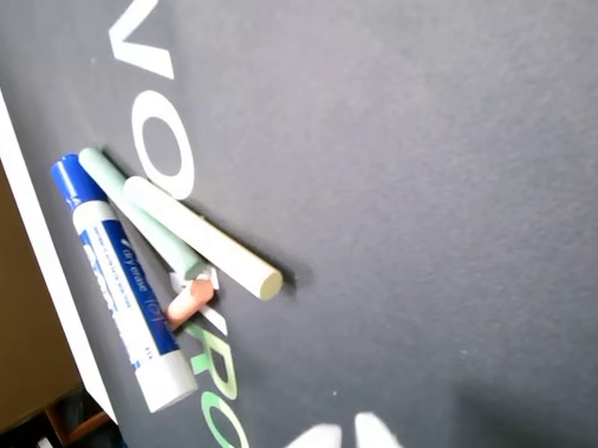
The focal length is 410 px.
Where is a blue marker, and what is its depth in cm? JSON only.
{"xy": [161, 365], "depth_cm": 15.8}
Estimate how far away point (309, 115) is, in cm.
9.6
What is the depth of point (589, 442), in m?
0.08
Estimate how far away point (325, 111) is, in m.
0.09
